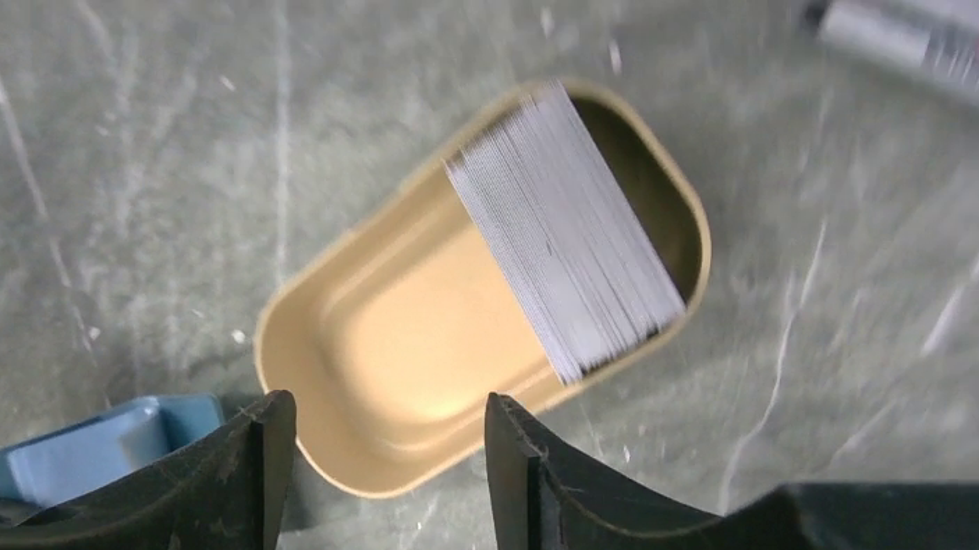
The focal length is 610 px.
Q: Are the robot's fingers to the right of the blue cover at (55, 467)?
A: yep
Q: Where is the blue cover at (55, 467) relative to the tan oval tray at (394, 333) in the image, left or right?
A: left
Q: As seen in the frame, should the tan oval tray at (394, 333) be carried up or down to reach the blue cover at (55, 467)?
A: down
